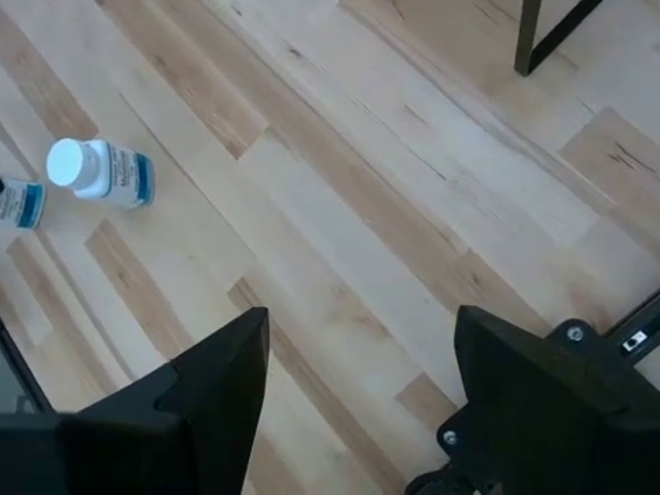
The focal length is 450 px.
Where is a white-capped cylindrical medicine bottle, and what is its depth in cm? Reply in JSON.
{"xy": [92, 167], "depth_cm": 35.9}
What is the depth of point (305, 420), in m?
0.361
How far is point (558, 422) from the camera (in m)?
0.067
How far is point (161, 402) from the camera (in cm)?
6.2
